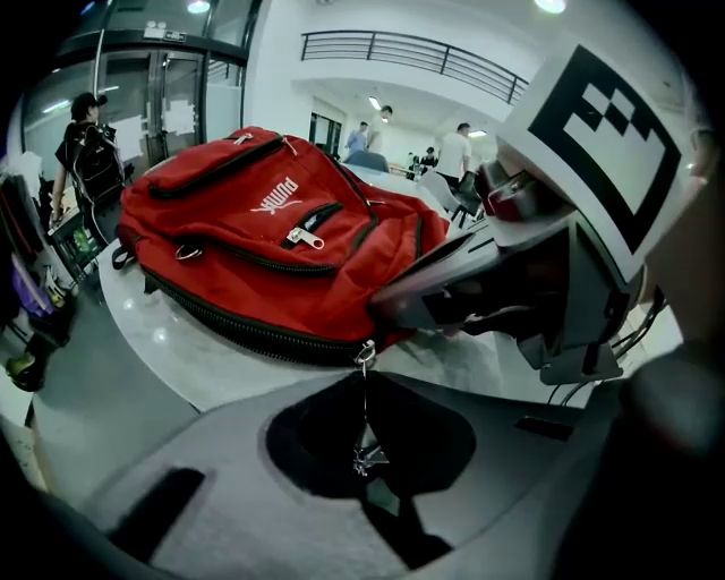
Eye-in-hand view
Please report the distance between the lens and the spot at pixel (232, 398). (Unit: centimetres)
8 centimetres.
Give me the range from the camera to the spot at pixel (219, 286). (Unit: centimetres)
11 centimetres.
Is it the spot at pixel (416, 189) or the spot at pixel (391, 225) that's farther from the camera?
The spot at pixel (416, 189).
